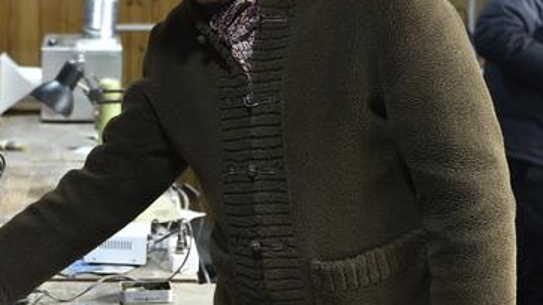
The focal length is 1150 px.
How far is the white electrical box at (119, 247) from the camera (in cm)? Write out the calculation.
Opposite edges: (80, 260), (146, 260)
True size ≈ 15.2 cm
Size in pixels = 146 − 80 = 66 px
Depth = focal length × true size ÷ size in pixels = 1150 × 15.2 ÷ 66 = 264.8 cm
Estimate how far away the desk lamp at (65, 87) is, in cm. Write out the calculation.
Opposite edges: (37, 102), (84, 62)
True size ≈ 19.2 cm
Size in pixels = √((84 − 37)² + (102 − 62)²) = 62 px
Depth = focal length × true size ÷ size in pixels = 1150 × 19.2 ÷ 62 = 356.1 cm
